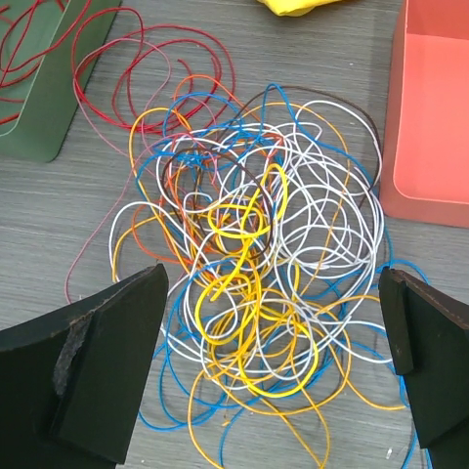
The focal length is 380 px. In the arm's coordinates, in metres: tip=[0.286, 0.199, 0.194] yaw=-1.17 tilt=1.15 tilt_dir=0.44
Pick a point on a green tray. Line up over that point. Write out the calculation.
Green tray: at (35, 137)
Where the gripper would land: (290, 308)
Gap right in the picture: about -0.218 m
Gap up in the picture: about 0.142 m
Picture right, in the arm's axes = (cos(yaw), sin(yaw)) = (cos(-1.17), sin(-1.17)) = (0.390, -0.921)
Picture up, in the arm's axes = (-sin(yaw), cos(yaw)) = (0.921, 0.390)
Move = gap right * picture right + gap up * picture up = -0.218 * (0.390, -0.921) + 0.142 * (0.921, 0.390) = (0.046, 0.256) m
New position = tip + move = (0.286, 0.199) + (0.046, 0.256) = (0.332, 0.455) m
Distance to move = sqrt(0.046^2 + 0.256^2) = 0.260 m
Lined up already (within 0.02 m)? 0.260 >= 0.02, so no
